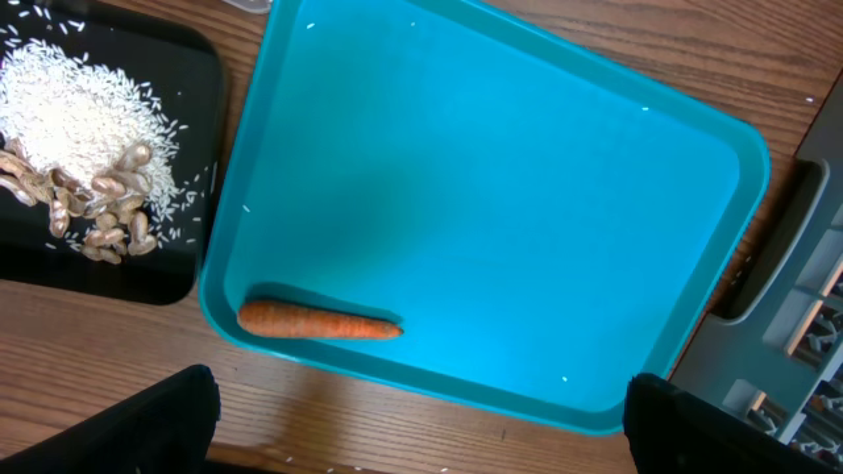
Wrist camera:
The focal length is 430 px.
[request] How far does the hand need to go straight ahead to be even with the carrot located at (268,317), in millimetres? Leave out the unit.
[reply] 197
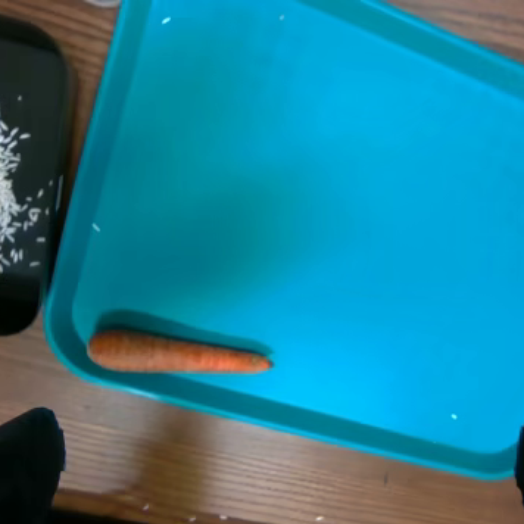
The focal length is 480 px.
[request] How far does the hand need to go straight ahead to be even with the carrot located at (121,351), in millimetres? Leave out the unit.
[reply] 197
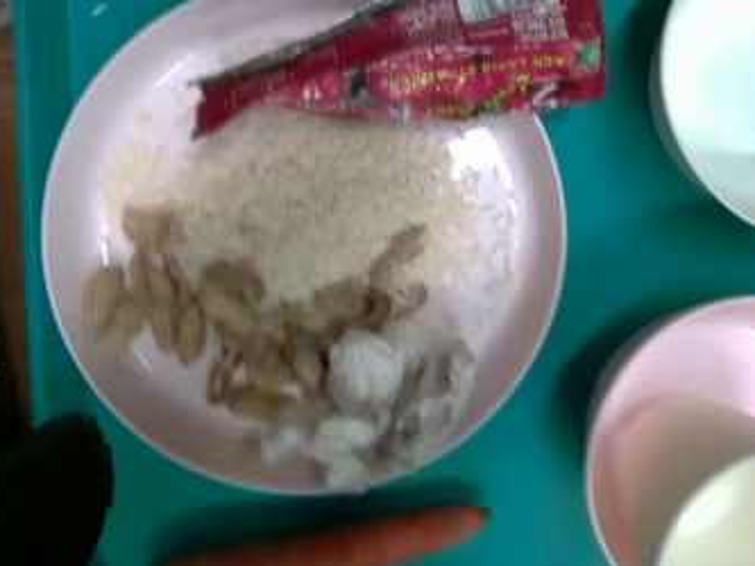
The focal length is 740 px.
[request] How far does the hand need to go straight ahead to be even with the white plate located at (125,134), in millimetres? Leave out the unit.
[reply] 181
